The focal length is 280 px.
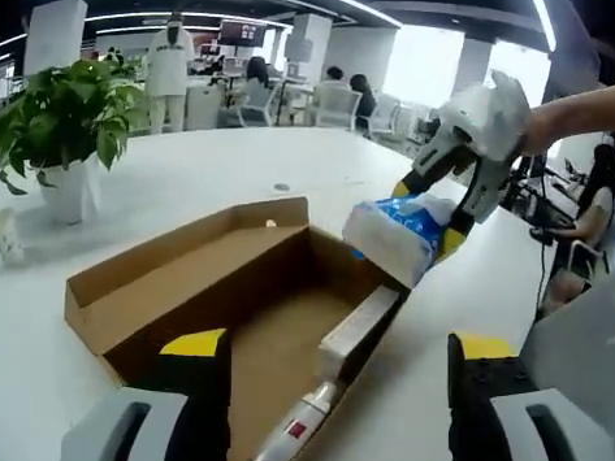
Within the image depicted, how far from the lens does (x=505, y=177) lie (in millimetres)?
216

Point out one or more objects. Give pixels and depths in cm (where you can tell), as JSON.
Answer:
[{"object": "small carton", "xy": [358, 327], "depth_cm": 26.0}, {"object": "tube", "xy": [293, 431], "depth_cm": 19.0}, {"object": "potted plant", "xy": [68, 126]}]

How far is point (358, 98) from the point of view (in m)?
3.032

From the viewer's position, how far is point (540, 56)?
2.867 meters

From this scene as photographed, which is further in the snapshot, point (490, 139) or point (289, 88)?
point (289, 88)

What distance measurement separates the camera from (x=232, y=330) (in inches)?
11.72

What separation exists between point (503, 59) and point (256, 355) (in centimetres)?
591.4

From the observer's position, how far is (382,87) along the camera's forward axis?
5629 mm

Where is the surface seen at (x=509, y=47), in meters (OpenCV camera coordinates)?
(3.707, -3.455, 3.259)

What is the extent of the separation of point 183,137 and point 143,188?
44.3cm

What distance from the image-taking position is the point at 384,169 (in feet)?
2.975

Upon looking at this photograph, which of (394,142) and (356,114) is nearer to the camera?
(356,114)

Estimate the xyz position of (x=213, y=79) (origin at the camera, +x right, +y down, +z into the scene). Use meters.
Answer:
(-1.257, -1.921, 3.047)

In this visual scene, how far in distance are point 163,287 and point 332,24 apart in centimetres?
771.9

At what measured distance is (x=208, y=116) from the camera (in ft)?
9.450

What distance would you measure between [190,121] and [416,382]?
3.249 m

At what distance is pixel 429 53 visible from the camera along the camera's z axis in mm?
4529

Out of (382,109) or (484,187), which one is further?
(382,109)
